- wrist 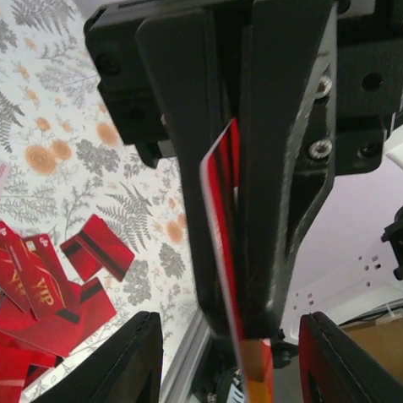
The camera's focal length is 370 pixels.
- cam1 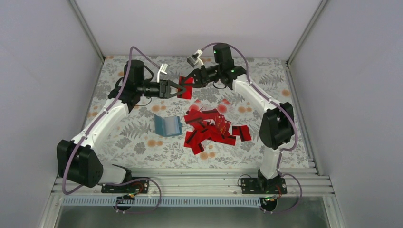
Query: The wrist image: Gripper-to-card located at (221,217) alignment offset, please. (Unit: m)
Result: 0.002 to the left, 0.040 up
